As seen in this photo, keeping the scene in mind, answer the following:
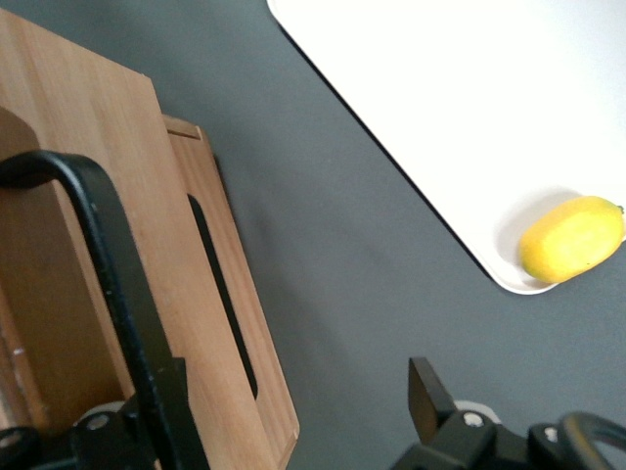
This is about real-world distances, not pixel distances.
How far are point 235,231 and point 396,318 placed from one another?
186mm

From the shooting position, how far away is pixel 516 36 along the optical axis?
0.315 metres

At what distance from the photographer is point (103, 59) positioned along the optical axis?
0.194 meters

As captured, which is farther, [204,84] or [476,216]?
[204,84]

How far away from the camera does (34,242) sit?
0.424 ft

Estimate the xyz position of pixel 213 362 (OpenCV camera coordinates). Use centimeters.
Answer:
(-5.6, 6.8, 20.1)

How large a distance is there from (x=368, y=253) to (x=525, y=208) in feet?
0.479

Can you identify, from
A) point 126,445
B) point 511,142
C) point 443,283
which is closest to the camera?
point 126,445

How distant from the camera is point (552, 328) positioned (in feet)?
1.121

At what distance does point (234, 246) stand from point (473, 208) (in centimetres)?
23.1

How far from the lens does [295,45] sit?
1.179 ft

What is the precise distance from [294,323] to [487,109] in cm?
27.6

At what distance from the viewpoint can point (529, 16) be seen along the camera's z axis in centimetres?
31.1

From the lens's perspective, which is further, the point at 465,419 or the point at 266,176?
the point at 266,176

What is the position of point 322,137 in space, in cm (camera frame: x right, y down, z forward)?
(0.4, -9.5, 36.6)

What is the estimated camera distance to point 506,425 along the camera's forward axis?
0.362 metres

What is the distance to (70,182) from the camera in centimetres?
10.2

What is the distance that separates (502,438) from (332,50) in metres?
0.341

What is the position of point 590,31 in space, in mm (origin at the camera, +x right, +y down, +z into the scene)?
(221, -165, 304)

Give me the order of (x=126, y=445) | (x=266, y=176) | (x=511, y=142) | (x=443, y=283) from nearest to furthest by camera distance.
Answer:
(x=126, y=445), (x=511, y=142), (x=443, y=283), (x=266, y=176)

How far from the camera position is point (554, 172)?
1.057 ft

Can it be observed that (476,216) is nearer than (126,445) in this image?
No

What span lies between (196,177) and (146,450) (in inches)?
10.49
